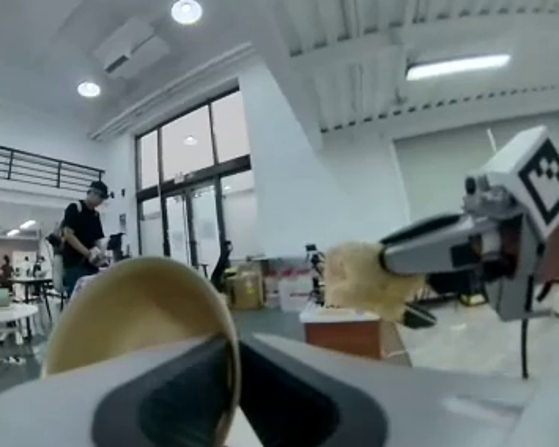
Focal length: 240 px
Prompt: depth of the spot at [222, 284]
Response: 11.8 ft.

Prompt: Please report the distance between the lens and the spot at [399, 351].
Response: 6.8 ft.

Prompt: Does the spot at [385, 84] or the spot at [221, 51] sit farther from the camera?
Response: The spot at [221, 51].

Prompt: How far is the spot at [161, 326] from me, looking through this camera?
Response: 0.4 ft.

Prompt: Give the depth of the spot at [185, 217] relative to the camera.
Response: 17.0 ft.

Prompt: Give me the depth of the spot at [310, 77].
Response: 8.4 ft.

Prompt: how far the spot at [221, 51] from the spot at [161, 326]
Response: 19.4 ft.

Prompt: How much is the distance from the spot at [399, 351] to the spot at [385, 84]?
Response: 10.1 ft.

